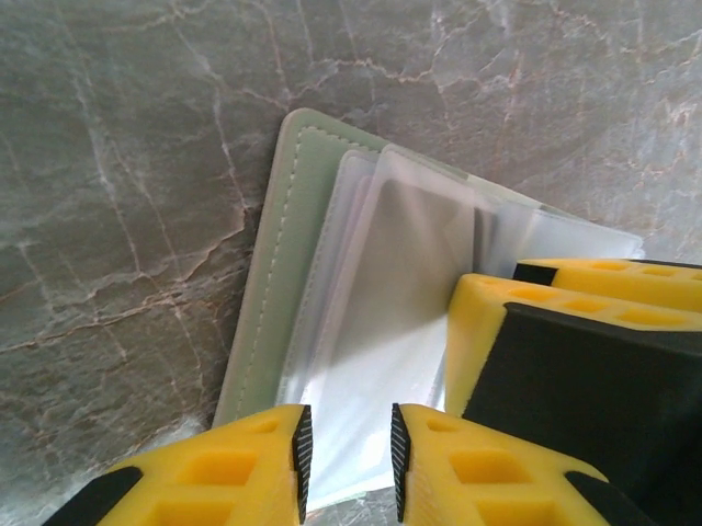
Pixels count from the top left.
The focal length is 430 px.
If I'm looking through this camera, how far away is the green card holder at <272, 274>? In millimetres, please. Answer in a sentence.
From where the picture was taken, the green card holder at <272, 274> is about 95 millimetres away.
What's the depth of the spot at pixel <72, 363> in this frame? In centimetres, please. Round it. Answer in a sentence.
The z-distance from the camera to the spot at pixel <72, 363> is 8 centimetres.
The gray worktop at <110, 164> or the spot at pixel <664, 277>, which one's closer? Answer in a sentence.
From the camera's viewpoint, the closer of the spot at pixel <664, 277> and the gray worktop at <110, 164> is the gray worktop at <110, 164>.
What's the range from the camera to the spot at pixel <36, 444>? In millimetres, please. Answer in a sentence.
The distance from the camera to the spot at pixel <36, 444> is 79 millimetres.
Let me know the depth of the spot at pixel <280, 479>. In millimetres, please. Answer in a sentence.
The distance between the lens and the spot at pixel <280, 479> is 62 millimetres.
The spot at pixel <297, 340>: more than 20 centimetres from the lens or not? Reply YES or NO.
NO
